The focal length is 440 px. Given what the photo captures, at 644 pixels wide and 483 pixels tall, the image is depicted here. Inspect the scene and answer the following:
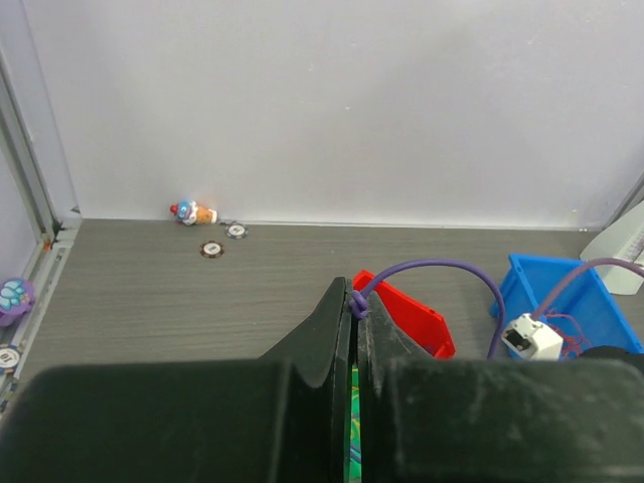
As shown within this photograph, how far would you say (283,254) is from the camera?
0.78 metres

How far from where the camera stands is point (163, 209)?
804 millimetres

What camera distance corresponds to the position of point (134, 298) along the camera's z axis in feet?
2.19

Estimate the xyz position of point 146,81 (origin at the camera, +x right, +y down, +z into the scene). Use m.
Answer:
(-0.252, -0.232, 0.653)

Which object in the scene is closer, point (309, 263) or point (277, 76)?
point (277, 76)

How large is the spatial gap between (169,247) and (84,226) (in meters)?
0.15

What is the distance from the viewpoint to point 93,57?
625 mm

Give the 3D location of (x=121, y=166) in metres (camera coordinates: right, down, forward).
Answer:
(-0.324, -0.122, 0.737)

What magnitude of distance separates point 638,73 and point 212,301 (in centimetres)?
84.2

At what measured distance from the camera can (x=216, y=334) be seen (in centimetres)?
63.9

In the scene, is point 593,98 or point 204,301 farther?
point 593,98

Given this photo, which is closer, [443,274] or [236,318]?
[236,318]

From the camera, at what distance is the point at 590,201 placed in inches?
36.83

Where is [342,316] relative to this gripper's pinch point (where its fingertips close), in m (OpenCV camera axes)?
(-0.006, 0.001, -0.031)

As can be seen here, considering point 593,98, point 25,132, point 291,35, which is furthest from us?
point 593,98

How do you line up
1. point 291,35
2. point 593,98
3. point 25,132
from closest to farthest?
1. point 291,35
2. point 25,132
3. point 593,98

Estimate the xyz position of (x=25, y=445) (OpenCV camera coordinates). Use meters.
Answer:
(-0.021, 0.014, 0.032)

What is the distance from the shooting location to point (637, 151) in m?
0.85

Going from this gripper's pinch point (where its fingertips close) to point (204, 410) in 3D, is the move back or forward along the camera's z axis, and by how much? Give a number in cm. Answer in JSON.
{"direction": "back", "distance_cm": 11.6}

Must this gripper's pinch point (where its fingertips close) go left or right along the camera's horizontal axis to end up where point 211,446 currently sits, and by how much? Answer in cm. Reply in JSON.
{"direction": "left", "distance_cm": 2.0}

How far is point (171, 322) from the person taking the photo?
64.6cm

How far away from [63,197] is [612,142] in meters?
1.03

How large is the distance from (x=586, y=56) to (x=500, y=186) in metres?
0.28

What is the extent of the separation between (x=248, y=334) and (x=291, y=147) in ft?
1.05

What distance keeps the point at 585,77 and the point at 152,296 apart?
0.81 meters

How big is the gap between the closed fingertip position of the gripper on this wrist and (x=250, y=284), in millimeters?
584

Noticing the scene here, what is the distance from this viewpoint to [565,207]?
937 millimetres
